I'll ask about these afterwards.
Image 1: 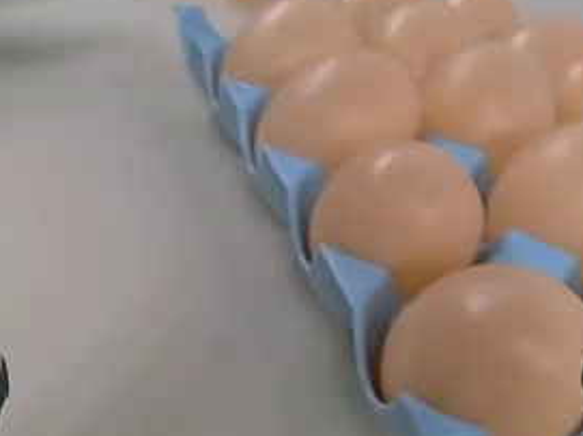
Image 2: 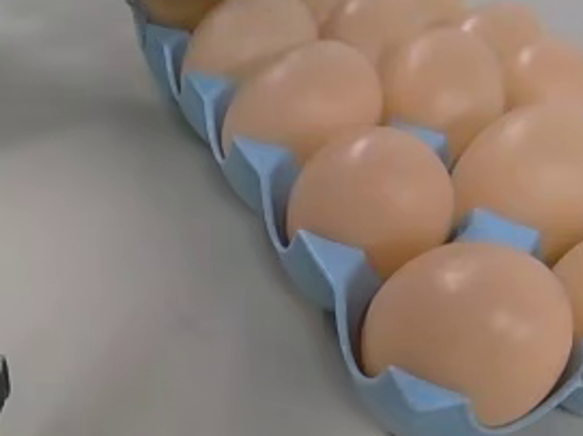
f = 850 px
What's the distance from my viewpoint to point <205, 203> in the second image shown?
I'd estimate 27.4 cm.
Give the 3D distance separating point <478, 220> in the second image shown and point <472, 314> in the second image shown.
About 4.8 cm apart.
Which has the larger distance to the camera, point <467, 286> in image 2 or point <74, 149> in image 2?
The farther one is point <74, 149> in image 2.
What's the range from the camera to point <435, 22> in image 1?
Somewhere near 29.9 cm.
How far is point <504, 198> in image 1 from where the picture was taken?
I'd estimate 22.1 cm.
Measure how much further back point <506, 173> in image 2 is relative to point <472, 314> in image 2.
Close to 5.4 cm.
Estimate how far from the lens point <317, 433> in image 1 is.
18.9 cm or so.
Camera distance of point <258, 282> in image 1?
Looks like 23.8 cm.
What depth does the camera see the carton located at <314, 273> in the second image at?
That's 19.9 cm.
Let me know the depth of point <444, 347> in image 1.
Its depth is about 16.3 cm.
